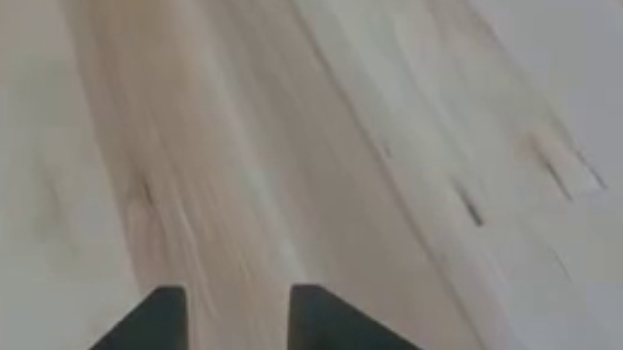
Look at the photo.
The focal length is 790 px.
depth at the point at (x=380, y=119): 24.6 cm
distance from camera to the point at (x=10, y=245): 21.5 cm
the point at (x=503, y=235) range from camera: 22.4 cm
the point at (x=561, y=27) to the point at (x=389, y=95) dist: 6.2 cm
camera-to-point at (x=339, y=162) distance: 23.6 cm
